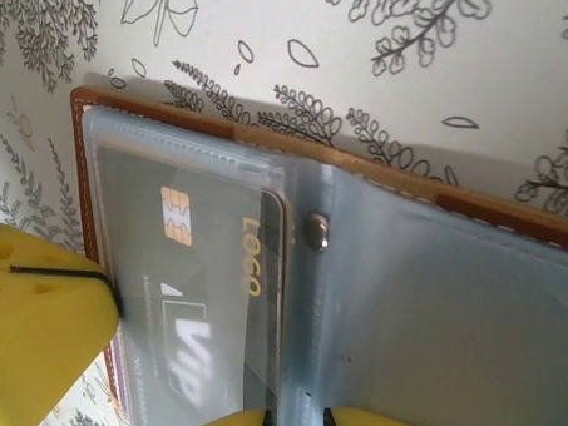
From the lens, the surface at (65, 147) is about 148 mm away.
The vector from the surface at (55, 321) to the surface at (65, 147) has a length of 61 mm.
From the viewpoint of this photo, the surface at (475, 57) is 65 mm away.
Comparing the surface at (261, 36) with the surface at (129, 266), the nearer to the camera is the surface at (261, 36).
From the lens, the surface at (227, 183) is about 88 mm away.
